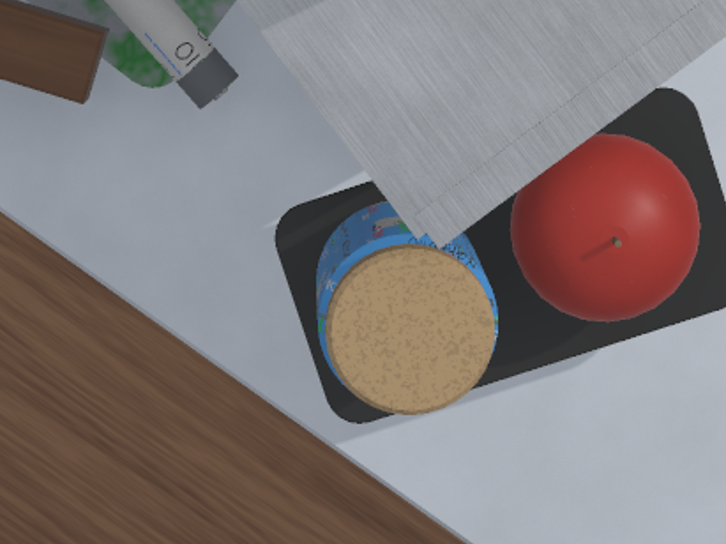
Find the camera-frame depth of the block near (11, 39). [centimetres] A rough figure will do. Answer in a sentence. From where the picture was taken, the block near (11, 39) is about 104 cm away.
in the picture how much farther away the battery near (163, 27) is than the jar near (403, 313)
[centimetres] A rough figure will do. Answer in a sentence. The battery near (163, 27) is more remote from the camera than the jar near (403, 313) by 14 cm.
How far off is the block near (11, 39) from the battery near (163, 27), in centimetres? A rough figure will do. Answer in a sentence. From the battery near (163, 27) to the block near (11, 39) it is 6 cm.
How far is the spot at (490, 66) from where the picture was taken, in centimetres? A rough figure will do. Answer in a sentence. The range from the camera to the spot at (490, 66) is 79 cm.
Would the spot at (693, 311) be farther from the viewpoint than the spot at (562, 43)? Yes
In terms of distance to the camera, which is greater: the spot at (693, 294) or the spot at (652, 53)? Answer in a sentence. Checking the spot at (693, 294) against the spot at (652, 53), the farther from the camera turns out to be the spot at (693, 294).
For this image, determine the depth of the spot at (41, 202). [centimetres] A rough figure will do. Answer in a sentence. Relative to the camera, the spot at (41, 202) sits at a depth of 108 cm.
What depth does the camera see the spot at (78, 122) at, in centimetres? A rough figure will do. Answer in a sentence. The distance from the camera to the spot at (78, 122) is 108 cm.
